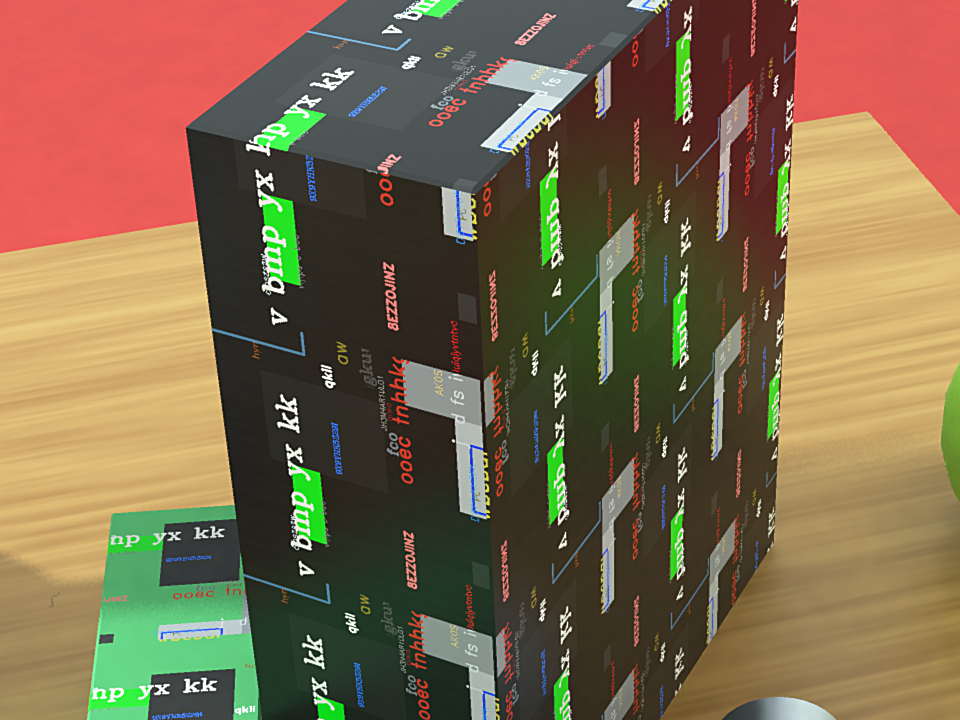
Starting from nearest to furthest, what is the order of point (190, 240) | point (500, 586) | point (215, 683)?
point (500, 586)
point (215, 683)
point (190, 240)

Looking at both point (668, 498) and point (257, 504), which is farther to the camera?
point (668, 498)

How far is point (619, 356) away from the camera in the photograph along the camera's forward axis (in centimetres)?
48.4

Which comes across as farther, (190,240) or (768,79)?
(190,240)

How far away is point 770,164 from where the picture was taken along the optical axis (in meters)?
0.546

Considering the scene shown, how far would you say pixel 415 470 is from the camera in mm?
443

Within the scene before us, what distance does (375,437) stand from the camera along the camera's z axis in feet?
1.456

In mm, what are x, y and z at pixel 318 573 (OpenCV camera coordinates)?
(-34, 46, 474)

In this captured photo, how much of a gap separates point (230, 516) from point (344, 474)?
0.127m

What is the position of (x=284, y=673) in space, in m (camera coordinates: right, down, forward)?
(-0.044, 0.070, 0.498)

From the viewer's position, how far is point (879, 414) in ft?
2.230

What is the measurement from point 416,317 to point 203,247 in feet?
0.158

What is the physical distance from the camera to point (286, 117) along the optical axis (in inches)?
16.69

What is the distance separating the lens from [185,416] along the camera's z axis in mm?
693

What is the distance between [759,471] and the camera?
1.969ft

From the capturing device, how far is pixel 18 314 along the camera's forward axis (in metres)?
0.746

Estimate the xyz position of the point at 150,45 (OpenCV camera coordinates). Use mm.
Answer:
(-371, -354, 2501)

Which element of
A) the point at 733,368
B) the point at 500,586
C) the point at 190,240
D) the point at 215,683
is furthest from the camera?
the point at 190,240

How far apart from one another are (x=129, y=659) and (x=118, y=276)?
256 millimetres

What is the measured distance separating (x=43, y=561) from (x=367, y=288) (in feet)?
0.814

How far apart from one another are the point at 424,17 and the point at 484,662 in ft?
0.441

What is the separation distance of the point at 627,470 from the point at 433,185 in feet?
0.411
